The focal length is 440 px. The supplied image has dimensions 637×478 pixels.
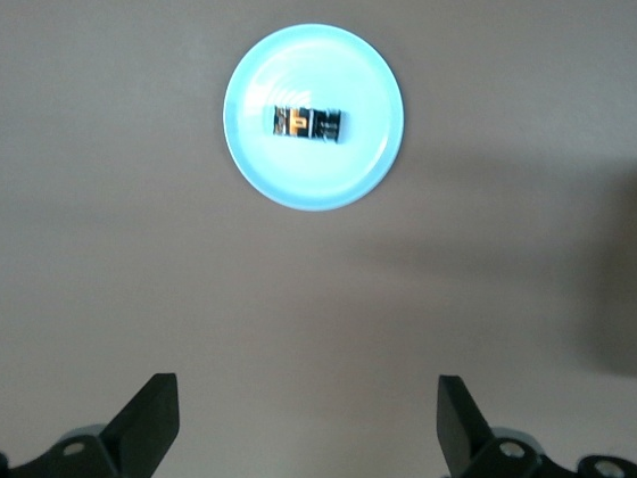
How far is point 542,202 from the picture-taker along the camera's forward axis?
472 mm

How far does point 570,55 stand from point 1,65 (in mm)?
596

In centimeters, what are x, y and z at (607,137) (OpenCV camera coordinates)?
(30.6, -10.8, 44.9)

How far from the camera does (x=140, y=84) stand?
472 mm

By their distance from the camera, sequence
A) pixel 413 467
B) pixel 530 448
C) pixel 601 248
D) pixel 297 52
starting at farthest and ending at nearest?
1. pixel 413 467
2. pixel 601 248
3. pixel 297 52
4. pixel 530 448

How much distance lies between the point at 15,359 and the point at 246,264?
327 mm

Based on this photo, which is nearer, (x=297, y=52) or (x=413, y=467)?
(x=297, y=52)

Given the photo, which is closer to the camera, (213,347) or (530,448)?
(530,448)

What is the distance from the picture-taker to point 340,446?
22.34 inches

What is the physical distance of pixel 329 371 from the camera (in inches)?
21.33

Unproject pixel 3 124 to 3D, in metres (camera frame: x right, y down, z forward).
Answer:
(-0.346, -0.126, 0.494)

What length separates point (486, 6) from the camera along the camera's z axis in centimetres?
42.8

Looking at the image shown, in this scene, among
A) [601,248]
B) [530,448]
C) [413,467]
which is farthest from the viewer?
[413,467]

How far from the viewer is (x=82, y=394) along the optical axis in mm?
575

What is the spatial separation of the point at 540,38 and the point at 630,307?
1.052ft

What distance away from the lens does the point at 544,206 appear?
473 mm

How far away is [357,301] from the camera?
51.6 centimetres

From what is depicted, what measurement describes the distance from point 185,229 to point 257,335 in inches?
5.96

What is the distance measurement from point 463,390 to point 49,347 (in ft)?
1.89

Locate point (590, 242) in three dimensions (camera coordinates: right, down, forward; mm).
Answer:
(305, 5, 479)

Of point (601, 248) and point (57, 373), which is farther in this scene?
point (57, 373)

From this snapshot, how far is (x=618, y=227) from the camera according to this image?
0.47 meters

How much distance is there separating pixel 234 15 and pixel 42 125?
0.803 feet
